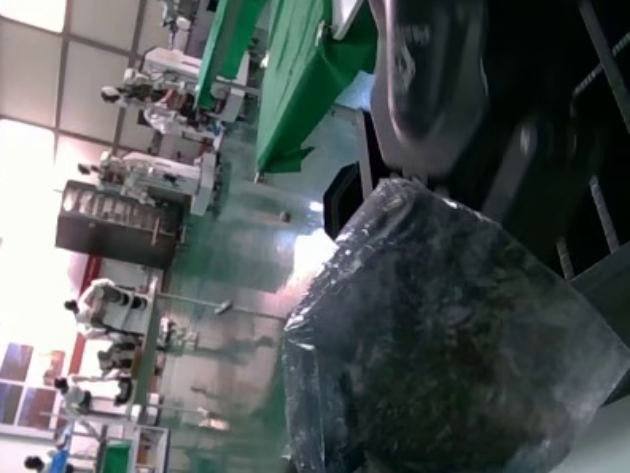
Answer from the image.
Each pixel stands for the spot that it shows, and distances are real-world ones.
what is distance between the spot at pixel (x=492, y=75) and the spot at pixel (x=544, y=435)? The distance of the spot at pixel (x=492, y=75) from the spot at pixel (x=544, y=435) is about 0.128 metres.
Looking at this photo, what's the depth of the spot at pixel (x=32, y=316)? Relative to the camera, the spot at pixel (x=32, y=316) sits at a depth of 7.726 metres.
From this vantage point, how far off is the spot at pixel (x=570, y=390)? Along the camera's viewing axis, the spot at pixel (x=570, y=390) is 0.203 metres out.
